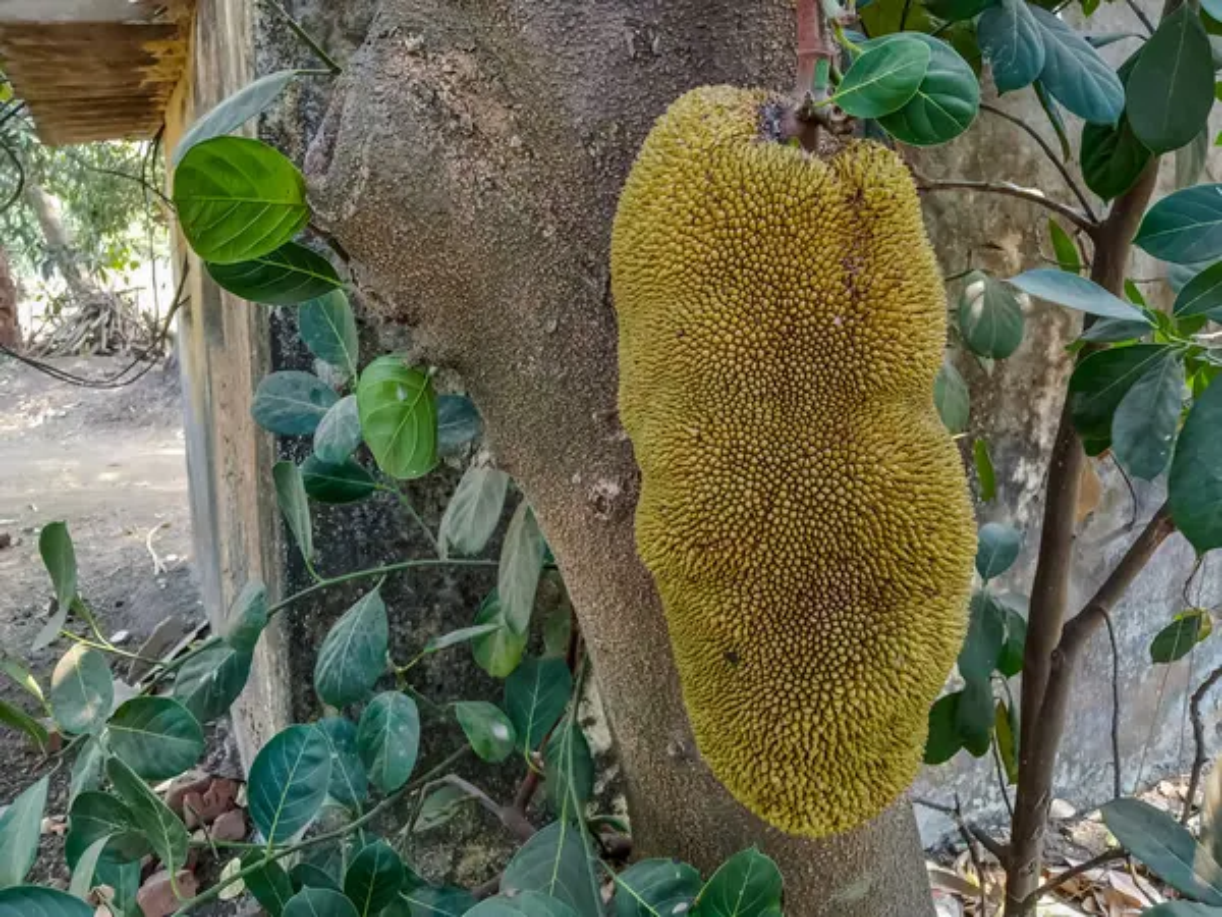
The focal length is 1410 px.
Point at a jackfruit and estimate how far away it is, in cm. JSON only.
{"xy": [789, 455], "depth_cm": 85.7}
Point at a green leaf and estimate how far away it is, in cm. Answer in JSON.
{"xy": [1074, 294], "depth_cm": 100.2}
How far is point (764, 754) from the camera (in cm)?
85.7
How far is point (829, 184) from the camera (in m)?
0.847
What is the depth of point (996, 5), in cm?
110.9
